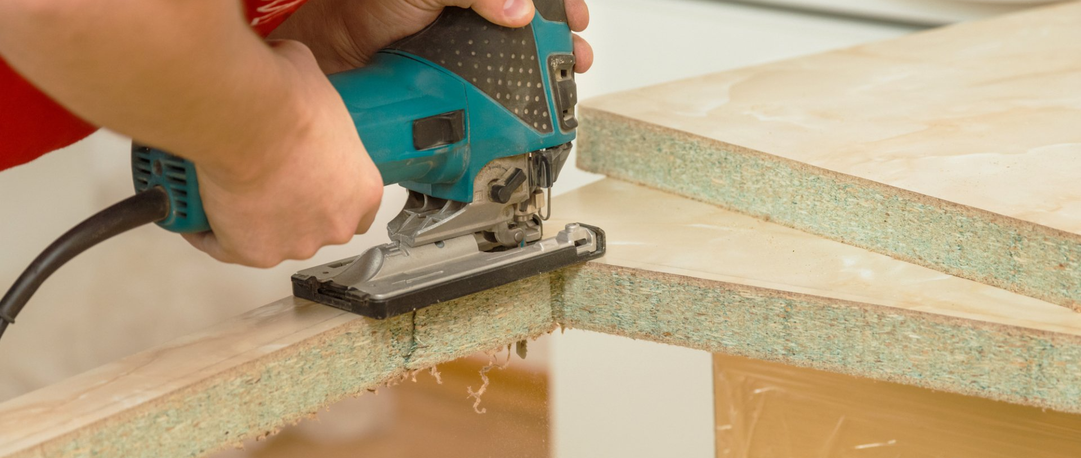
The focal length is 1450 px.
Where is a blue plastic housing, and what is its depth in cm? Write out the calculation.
Pixel: (392, 128)
Edge pixels: (138, 190), (550, 92)
Size in the image = √((550 − 138)² + (190 − 92)²) = 423 px
Real size ≈ 20.8 cm
Depth = focal length × real size / size in the image = 1450 × 20.8 / 423 = 71.3 cm
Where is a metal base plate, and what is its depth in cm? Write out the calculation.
Pixel: (438, 272)
Edge pixels: (293, 293), (604, 246)
Size in the image = √((604 − 293)² + (293 − 246)²) = 315 px
Real size ≈ 16.0 cm
Depth = focal length × real size / size in the image = 1450 × 16.0 / 315 = 73.7 cm
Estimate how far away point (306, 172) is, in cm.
61.5
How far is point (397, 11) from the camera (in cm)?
71.7
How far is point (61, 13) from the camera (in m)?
0.511
